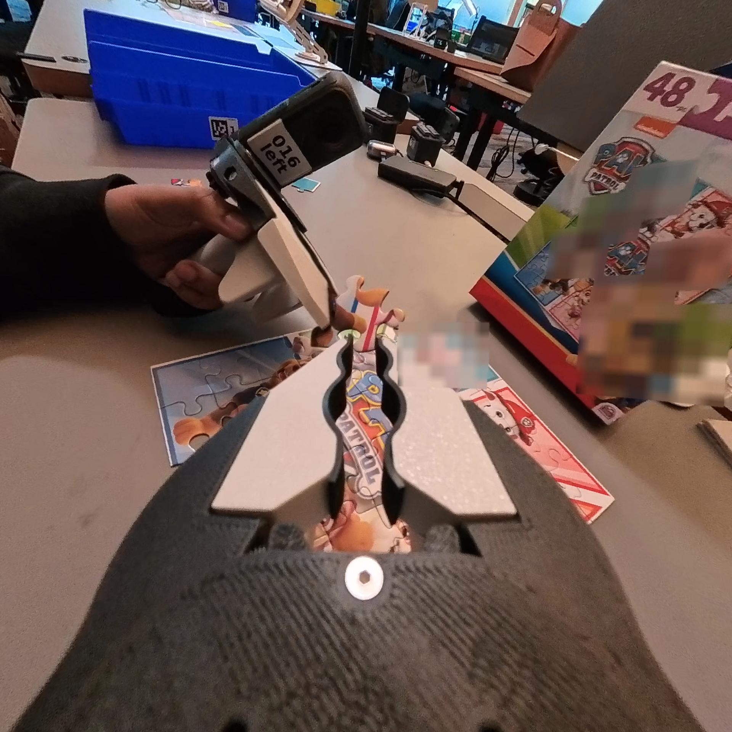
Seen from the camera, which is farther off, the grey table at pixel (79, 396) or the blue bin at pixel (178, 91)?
The blue bin is deeper.

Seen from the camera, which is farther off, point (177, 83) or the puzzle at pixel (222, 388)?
Point (177, 83) is deeper.

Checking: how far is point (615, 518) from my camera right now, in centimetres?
I'd estimate 21.8 cm.

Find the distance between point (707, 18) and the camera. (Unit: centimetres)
25.6 cm from the camera.

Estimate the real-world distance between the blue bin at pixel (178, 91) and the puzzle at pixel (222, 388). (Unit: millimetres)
Somewhere around 447 mm.

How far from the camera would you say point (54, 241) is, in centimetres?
I'd estimate 20.0 cm.

